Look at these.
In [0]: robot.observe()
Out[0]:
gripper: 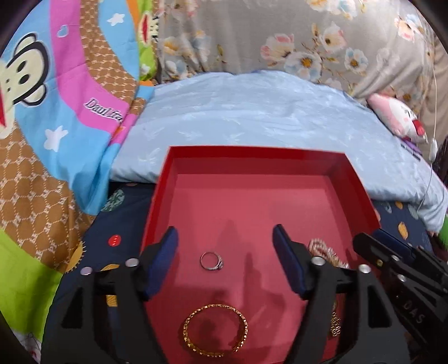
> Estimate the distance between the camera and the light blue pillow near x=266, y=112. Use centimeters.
43
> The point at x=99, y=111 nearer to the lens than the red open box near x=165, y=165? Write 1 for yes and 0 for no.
0
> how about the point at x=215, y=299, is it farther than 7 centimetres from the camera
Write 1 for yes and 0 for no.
1
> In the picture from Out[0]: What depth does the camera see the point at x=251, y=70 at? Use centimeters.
81
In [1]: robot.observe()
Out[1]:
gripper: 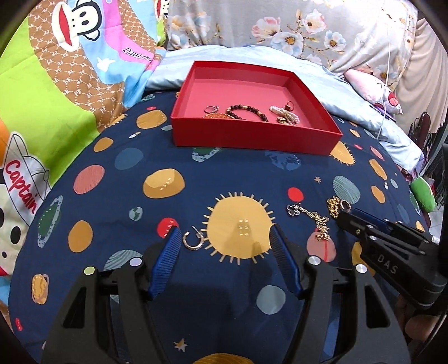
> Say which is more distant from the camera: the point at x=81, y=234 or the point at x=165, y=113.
point at x=165, y=113
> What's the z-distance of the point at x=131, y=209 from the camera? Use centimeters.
15
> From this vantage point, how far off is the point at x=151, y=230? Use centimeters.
14
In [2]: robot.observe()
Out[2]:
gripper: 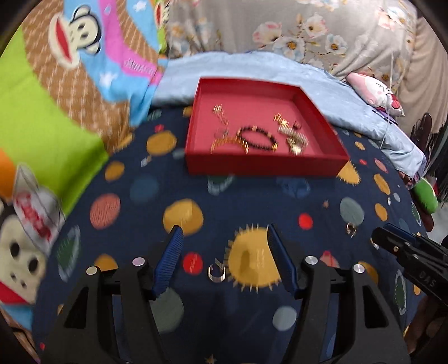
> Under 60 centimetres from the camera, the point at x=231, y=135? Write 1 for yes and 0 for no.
1
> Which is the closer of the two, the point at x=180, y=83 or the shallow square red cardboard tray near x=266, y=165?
shallow square red cardboard tray near x=266, y=165
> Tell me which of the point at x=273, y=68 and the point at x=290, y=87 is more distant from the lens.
point at x=273, y=68
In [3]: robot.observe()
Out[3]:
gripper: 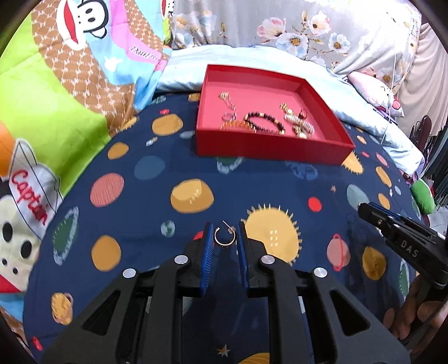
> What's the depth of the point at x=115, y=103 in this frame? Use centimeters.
26
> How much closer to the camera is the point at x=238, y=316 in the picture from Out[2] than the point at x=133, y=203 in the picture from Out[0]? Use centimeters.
12
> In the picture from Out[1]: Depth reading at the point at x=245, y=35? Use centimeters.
81
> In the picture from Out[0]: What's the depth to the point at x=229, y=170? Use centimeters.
23
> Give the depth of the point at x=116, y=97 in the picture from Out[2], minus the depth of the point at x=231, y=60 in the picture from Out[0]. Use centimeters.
-45
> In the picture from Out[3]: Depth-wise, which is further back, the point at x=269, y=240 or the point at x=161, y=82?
point at x=161, y=82
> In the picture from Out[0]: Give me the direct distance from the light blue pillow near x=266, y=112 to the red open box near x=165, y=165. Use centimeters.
35
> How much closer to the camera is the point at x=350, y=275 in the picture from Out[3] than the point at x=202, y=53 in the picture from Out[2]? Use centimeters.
71
